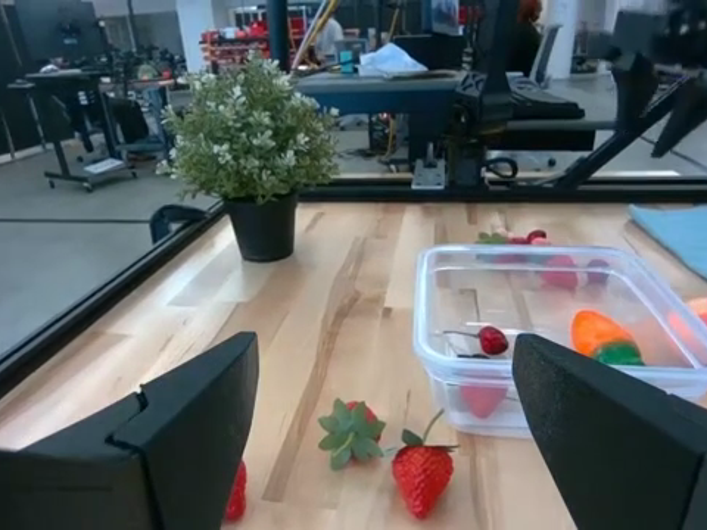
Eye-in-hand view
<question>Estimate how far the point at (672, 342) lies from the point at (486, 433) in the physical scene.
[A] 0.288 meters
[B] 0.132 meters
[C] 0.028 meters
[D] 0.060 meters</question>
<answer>B</answer>
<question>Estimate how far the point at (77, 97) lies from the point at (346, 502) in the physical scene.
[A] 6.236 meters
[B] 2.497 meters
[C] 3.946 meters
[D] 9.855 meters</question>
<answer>C</answer>
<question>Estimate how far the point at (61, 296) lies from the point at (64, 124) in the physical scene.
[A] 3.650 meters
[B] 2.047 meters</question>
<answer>B</answer>
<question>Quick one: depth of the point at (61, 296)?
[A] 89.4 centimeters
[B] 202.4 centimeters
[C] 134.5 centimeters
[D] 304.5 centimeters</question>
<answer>B</answer>
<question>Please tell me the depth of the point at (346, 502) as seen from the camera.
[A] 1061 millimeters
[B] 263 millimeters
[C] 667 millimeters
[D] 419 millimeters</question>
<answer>B</answer>
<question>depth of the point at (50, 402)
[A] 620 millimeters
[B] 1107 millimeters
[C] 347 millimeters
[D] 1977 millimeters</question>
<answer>C</answer>
